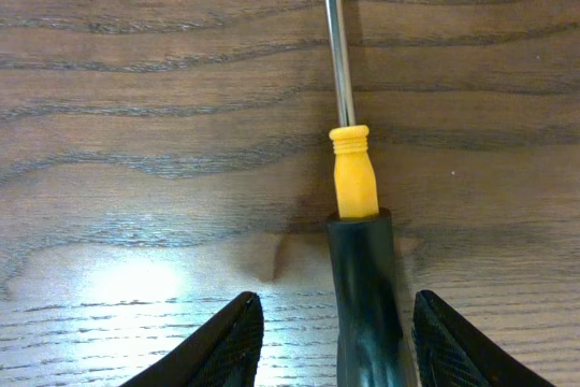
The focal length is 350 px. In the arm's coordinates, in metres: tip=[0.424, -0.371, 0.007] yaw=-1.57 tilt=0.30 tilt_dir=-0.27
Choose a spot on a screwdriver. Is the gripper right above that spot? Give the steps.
Screwdriver: pixel (374, 359)
Spot straight below the gripper: (327, 296)
Error right in the image ≈ 0.011 m
Error up in the image ≈ -0.010 m
Image right, in the arm's axes = (cos(yaw), sin(yaw)) = (cos(-1.57), sin(-1.57)) = (0.001, -1.000)
Image up, in the arm's axes = (-sin(yaw), cos(yaw)) = (1.000, 0.001)
Move = error right × image right + error up × image up = 0.011 × (0.001, -1.000) + (-0.010) × (1.000, 0.001) = (-0.010, -0.011) m
Goal = tip + move = (0.424, -0.371) + (-0.010, -0.011) = (0.414, -0.382) m
Length of the move = √((-0.010)² + (-0.011)²) = 0.015 m
Lined up (within 0.02 m)? 0.015 < 0.02, so yes
